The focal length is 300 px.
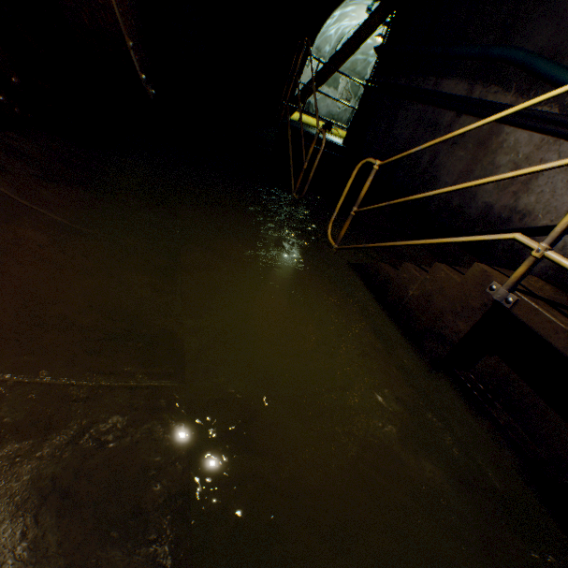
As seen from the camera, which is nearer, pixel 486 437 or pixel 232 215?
pixel 486 437

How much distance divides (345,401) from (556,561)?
1.15 meters

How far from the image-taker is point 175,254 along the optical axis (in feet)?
7.82

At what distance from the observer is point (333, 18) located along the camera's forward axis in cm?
1109

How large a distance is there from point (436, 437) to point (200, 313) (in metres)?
1.79

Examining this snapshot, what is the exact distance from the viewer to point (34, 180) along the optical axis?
6.98ft

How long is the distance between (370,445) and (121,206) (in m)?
2.65

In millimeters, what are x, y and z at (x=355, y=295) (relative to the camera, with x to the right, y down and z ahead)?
(703, 115, 2960)

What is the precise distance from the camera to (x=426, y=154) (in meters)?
4.19

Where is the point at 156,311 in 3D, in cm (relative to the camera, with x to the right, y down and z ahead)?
(-77, 17, 181)

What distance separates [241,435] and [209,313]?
0.90m

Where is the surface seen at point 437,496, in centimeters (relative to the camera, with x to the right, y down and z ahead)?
(83, 116, 162)

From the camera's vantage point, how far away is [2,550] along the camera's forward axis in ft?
2.74

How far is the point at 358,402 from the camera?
1970 mm

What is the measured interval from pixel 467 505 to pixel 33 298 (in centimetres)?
253

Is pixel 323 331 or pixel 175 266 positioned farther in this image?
pixel 323 331

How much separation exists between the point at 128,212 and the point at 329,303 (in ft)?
6.45

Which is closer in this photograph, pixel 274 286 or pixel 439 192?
pixel 439 192

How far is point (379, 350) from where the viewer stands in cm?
253

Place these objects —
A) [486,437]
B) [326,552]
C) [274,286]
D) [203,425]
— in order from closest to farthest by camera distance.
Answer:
[326,552] < [203,425] < [486,437] < [274,286]

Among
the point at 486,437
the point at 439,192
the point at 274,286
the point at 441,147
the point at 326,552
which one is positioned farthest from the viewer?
the point at 441,147

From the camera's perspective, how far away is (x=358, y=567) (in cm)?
124

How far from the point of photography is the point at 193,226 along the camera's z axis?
313 cm
